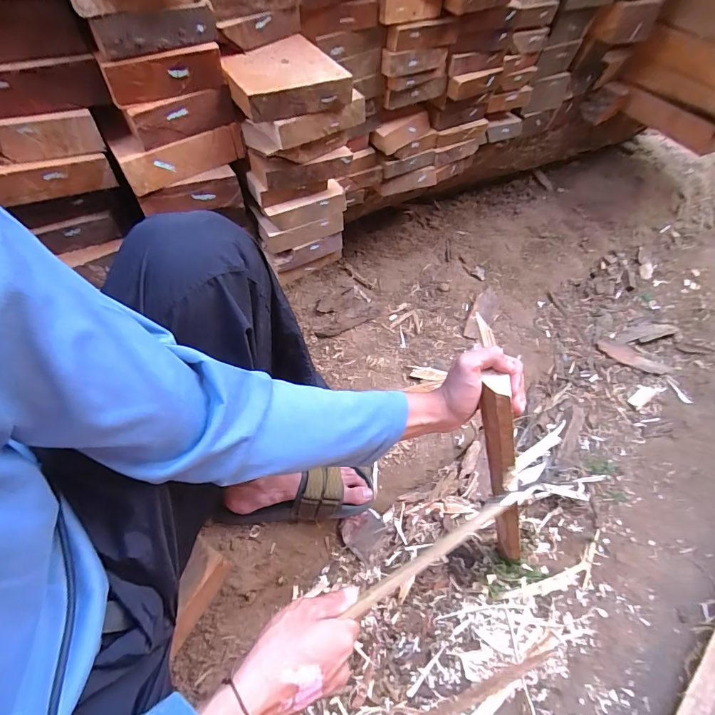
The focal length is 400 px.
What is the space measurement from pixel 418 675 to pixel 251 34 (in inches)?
36.06

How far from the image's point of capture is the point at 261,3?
1.504ft

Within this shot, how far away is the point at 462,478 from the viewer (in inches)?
29.77

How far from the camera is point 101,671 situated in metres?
0.337

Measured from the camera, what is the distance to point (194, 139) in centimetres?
47.7

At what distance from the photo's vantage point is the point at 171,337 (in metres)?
0.318

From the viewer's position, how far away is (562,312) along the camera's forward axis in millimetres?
1020

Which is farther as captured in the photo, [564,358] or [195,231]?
[564,358]

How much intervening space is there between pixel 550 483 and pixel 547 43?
33.57 inches

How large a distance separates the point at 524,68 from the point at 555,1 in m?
0.102

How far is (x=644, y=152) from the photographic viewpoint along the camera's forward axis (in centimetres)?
122.2

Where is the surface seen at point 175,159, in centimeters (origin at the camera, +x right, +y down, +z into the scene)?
(-21.8, -23.6, 47.3)

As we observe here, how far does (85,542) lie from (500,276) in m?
0.993

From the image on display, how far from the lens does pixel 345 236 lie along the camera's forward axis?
3.273ft

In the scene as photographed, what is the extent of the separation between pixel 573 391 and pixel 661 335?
0.327 m

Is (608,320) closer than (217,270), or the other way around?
(217,270)

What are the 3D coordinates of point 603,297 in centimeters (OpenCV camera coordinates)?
(66.6, -16.3, 107.1)

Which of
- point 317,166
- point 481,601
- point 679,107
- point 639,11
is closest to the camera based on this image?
point 317,166

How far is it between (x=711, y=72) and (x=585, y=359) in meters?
0.682

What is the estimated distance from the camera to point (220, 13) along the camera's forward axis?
1.449 feet

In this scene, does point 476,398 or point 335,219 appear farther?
point 335,219

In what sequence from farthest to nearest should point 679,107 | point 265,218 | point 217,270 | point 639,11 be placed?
point 679,107 → point 639,11 → point 265,218 → point 217,270

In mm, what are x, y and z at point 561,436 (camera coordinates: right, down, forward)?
(422, 163, 818)
